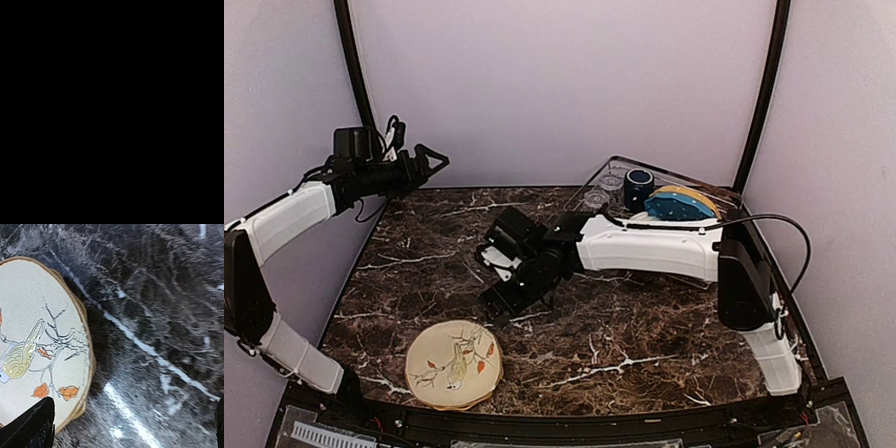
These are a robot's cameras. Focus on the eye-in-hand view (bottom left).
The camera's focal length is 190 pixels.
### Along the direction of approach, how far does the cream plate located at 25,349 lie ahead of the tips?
7.9 cm

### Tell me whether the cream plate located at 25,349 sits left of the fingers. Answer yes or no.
yes

